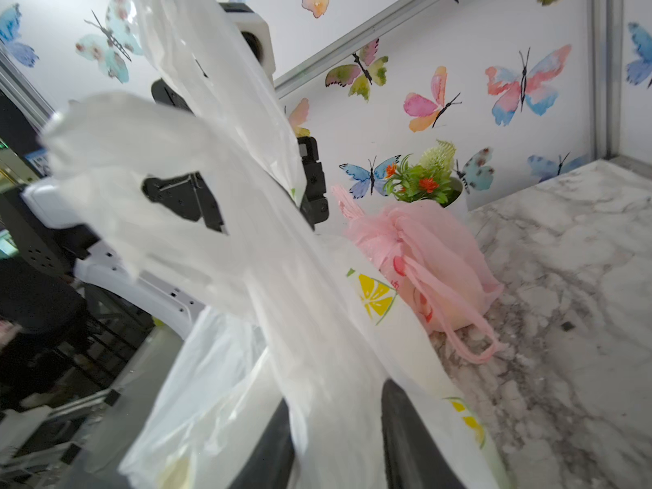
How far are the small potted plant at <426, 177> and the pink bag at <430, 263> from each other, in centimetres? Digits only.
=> 16
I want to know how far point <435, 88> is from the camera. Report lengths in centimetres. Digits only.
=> 54
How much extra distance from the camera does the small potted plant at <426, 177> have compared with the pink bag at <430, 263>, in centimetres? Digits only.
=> 9
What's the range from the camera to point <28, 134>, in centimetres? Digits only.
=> 63
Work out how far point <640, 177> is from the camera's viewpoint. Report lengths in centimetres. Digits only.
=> 44
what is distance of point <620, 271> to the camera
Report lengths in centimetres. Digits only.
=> 34
